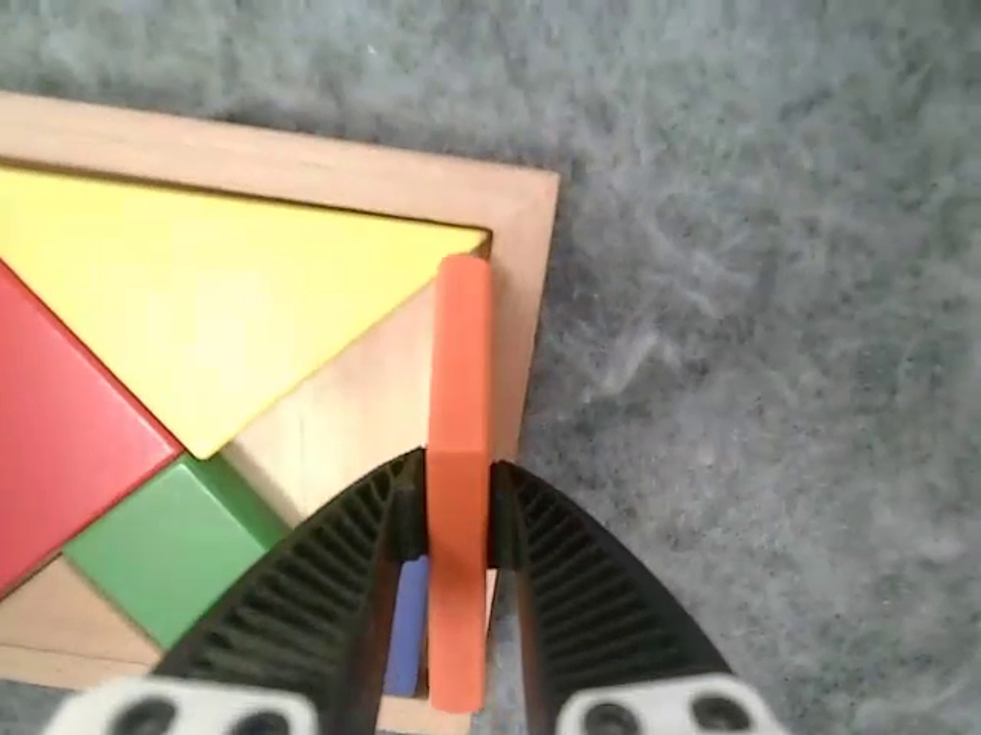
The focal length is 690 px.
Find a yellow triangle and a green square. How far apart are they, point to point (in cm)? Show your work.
Yellow triangle: pixel (216, 290), depth ≈ 12.8 cm
Green square: pixel (161, 545), depth ≈ 14.4 cm
Gap across the image ≈ 5.4 cm
Depth gap = 14.4 - 12.8 = 1.6 cm
Total distance = √(gap across the image² + depth gap²) = √(5.4² + 1.6²) = 5.6 cm
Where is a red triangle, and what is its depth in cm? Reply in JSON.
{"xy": [63, 444], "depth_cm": 13.7}
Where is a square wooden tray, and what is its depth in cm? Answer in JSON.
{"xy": [524, 213], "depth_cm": 12.3}
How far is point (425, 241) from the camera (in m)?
0.123
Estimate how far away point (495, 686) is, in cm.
16.2
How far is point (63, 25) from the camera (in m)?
0.126
